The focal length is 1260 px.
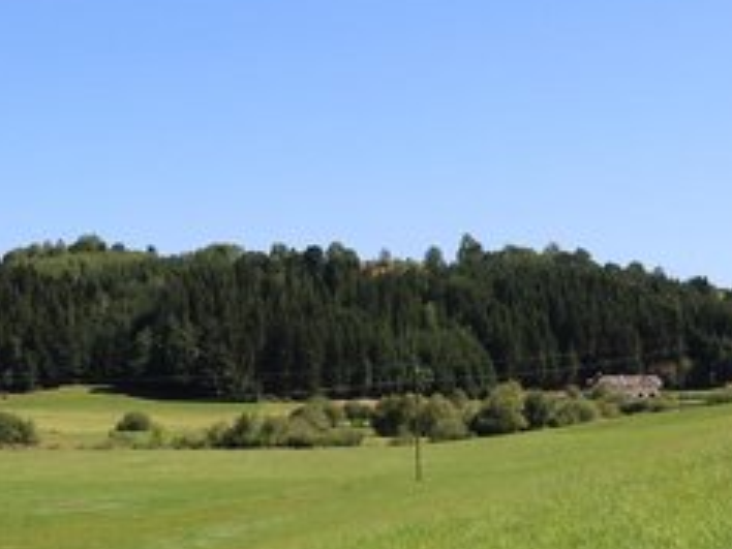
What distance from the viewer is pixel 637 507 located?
67.3ft

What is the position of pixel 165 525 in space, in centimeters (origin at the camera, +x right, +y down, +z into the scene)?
(-933, 1182, 5928)

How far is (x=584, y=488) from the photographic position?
2845 centimetres

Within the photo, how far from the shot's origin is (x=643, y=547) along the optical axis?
612 inches

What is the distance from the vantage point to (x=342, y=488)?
76.5 m

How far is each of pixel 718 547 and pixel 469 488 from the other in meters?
38.5

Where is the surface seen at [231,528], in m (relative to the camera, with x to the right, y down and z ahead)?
(-5.66, 10.78, 53.31)

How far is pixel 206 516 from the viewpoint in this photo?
2510 inches

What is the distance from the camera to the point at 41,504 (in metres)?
76.2

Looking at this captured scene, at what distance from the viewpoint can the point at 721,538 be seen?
1453 cm

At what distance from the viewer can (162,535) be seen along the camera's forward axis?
53575mm

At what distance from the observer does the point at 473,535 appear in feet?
72.2

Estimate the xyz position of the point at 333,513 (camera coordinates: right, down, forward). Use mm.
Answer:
(-1365, 10307, 54118)
